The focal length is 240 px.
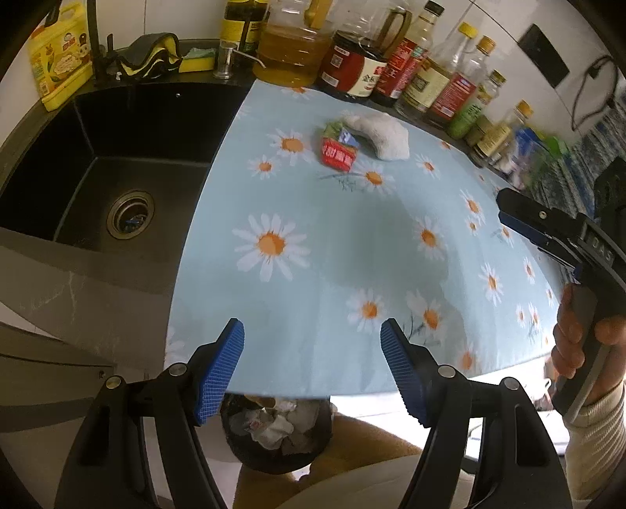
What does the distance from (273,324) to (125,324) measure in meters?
0.124

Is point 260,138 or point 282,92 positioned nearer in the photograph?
point 260,138

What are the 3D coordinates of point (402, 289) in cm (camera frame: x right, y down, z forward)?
(8.8, 2.7, 22.7)

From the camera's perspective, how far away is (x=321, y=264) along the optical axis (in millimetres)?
212

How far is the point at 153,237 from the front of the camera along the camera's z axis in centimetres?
36.3

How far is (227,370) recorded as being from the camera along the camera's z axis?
9.0cm

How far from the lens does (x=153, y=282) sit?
0.163 meters

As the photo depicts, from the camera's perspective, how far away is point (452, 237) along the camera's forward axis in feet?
0.933

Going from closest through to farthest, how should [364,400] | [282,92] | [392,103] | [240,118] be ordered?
[240,118] → [282,92] → [392,103] → [364,400]

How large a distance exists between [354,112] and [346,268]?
0.277 metres

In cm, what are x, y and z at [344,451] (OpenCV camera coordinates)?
(6.4, 40.1, 39.2)

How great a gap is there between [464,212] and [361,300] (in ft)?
0.813

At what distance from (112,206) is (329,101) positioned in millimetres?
455

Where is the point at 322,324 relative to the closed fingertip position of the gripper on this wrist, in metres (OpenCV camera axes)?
(0.007, 0.016, 0.061)

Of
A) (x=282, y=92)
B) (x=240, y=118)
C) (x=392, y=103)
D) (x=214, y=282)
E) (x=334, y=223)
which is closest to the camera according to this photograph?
(x=214, y=282)

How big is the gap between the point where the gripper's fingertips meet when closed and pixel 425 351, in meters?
0.065

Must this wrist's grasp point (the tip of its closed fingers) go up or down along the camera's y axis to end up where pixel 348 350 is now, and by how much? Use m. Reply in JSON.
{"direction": "down", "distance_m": 0.039}

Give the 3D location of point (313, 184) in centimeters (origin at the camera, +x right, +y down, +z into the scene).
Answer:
(-0.1, -8.1, 24.6)

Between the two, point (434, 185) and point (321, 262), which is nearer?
point (321, 262)

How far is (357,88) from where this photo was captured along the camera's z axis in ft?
1.044

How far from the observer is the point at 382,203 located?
0.265m

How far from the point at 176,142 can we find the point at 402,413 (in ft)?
4.618

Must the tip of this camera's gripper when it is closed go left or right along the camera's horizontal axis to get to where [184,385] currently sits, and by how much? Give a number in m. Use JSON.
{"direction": "left", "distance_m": 0.044}

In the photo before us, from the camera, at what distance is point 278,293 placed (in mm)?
191

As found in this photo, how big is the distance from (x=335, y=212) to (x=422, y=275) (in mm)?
116

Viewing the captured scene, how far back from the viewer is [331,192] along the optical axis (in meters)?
0.248

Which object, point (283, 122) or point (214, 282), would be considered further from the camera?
point (283, 122)
